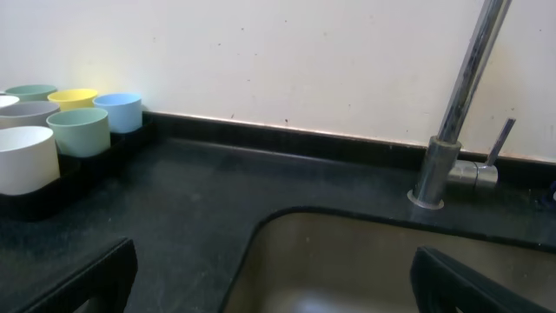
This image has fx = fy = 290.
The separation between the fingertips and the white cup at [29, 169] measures 36 cm.
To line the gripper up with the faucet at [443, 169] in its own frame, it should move 20 cm right and 11 cm down.
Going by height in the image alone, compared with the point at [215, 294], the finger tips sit higher.
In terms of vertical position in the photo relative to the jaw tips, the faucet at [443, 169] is further up.
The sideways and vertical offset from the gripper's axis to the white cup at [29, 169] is 29 cm left and 9 cm down.
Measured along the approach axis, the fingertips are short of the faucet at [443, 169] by 24 cm.
